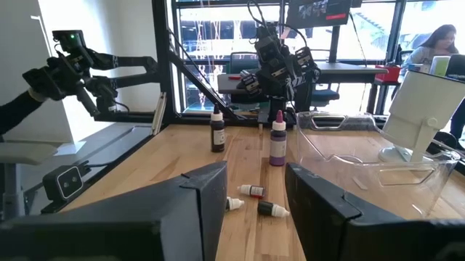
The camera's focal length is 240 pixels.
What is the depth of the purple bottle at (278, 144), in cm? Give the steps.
True span ≈ 11.9 cm
Endpoints: (277, 165), (280, 111)
Apparent span = √((280 - 277)² + (165 - 111)²) = 54 px
Distance = focal length · true span / apparent span = 240 · 11.9 / 54 = 52.9 cm
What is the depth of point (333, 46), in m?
1.373
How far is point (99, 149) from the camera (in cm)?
264.0
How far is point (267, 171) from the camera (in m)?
0.501
